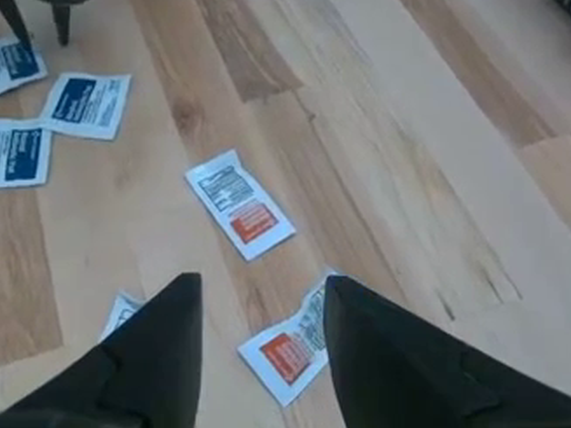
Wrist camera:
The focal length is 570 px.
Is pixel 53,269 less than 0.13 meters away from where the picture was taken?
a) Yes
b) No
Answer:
b
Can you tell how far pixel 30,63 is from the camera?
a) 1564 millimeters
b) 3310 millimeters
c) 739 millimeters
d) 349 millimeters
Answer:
d
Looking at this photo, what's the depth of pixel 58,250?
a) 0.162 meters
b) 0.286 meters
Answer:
b
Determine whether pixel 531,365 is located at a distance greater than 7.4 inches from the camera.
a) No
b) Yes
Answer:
b
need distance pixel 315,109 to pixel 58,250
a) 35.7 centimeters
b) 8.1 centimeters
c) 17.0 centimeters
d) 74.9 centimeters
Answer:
c
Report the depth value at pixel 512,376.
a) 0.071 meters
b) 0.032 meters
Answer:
a
